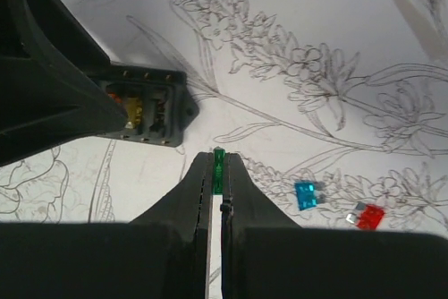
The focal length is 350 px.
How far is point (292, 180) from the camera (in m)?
0.242
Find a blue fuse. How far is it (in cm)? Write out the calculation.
Pixel: (305, 188)
Endpoints: (304, 181), (309, 208)
Span in pixels = √((309 − 304)² + (208 − 181)²) = 27 px
Physical span ≈ 1.8 cm
Distance = focal length × physical span ÷ span in pixels = 350 × 1.8 ÷ 27 = 23.3 cm
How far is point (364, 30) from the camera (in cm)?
21.8
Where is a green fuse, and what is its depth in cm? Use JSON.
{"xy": [220, 175], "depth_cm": 11.5}
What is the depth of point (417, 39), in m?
0.214
